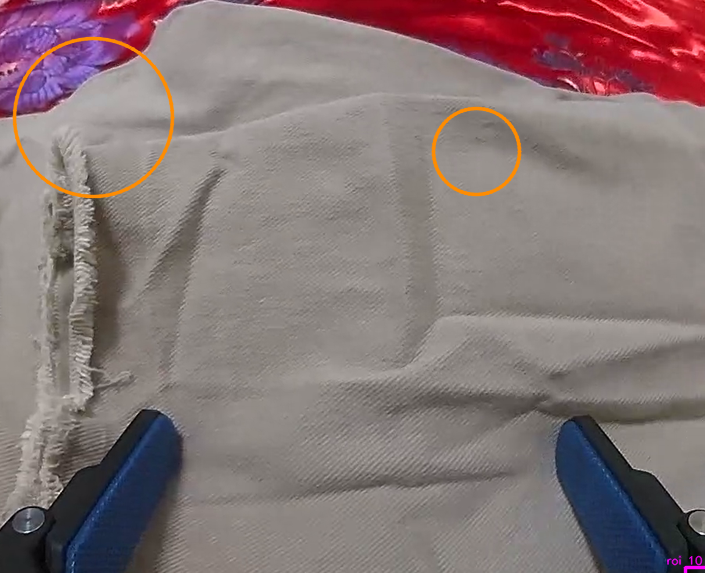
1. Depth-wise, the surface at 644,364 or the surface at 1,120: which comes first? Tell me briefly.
Going with the surface at 644,364.
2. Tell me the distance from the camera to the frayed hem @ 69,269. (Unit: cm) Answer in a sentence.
It's roughly 11.2 centimetres from the lens.
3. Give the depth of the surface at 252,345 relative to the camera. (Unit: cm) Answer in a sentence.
Its depth is about 10.9 centimetres.
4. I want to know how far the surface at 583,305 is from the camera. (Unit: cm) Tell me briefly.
Approximately 12.1 centimetres.
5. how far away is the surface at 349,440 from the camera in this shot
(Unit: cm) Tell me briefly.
Close to 9.8 centimetres.
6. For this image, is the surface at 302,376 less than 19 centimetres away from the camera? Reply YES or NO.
YES
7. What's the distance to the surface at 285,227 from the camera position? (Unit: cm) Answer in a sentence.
The surface at 285,227 sits about 12.4 centimetres away.
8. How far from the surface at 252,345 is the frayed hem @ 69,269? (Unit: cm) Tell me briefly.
Looks like 5.5 centimetres.
